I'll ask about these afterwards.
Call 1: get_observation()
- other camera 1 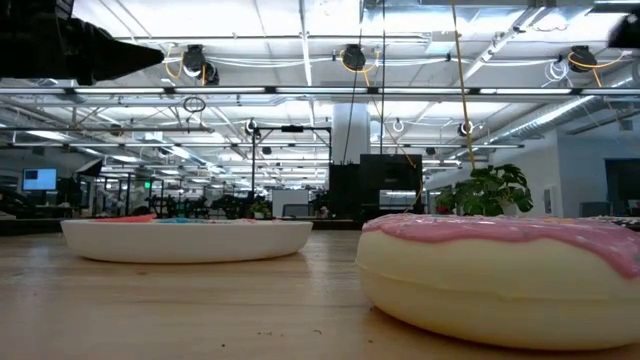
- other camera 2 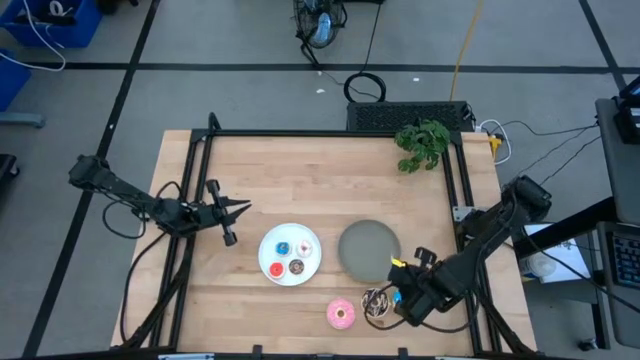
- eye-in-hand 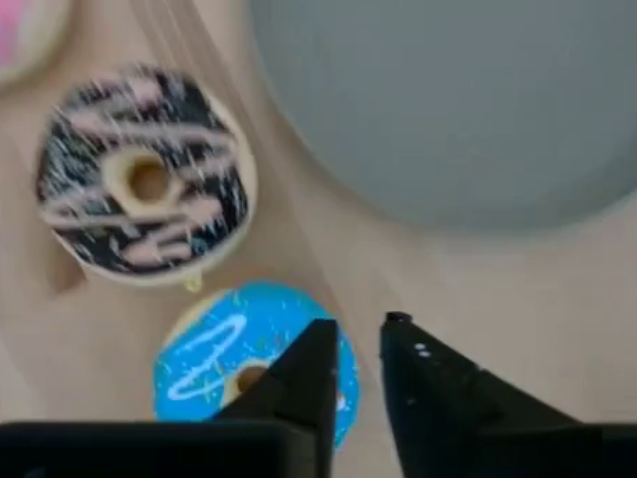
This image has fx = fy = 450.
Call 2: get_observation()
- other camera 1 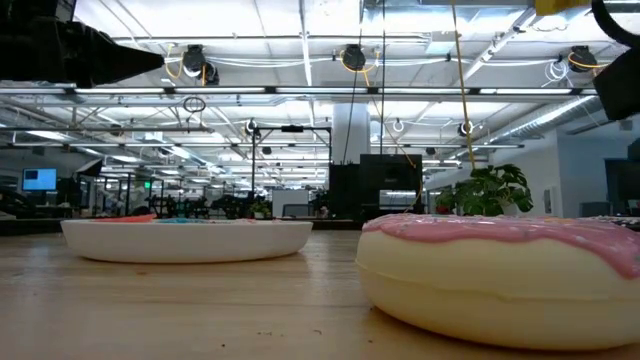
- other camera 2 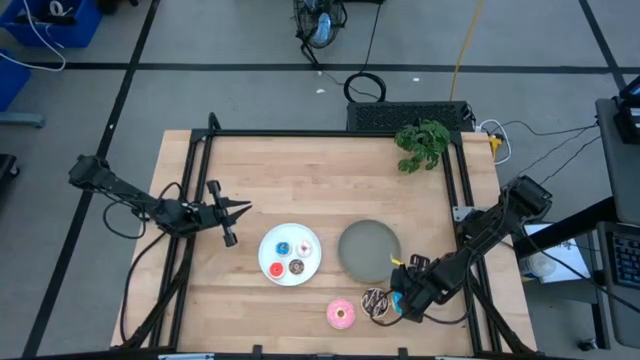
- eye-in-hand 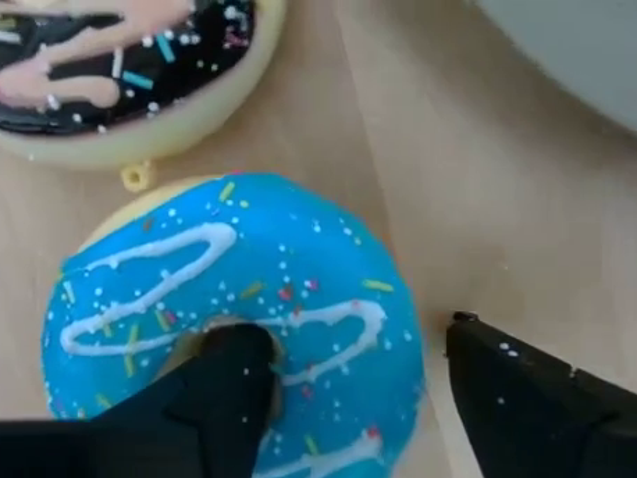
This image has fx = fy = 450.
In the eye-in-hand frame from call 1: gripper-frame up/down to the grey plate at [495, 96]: 2.0in up
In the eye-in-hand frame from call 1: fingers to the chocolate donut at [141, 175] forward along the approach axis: 3.5in
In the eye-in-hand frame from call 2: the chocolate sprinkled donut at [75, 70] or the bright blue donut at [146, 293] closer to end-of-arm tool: The bright blue donut
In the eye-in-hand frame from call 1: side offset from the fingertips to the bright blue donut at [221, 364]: 1.8in to the left
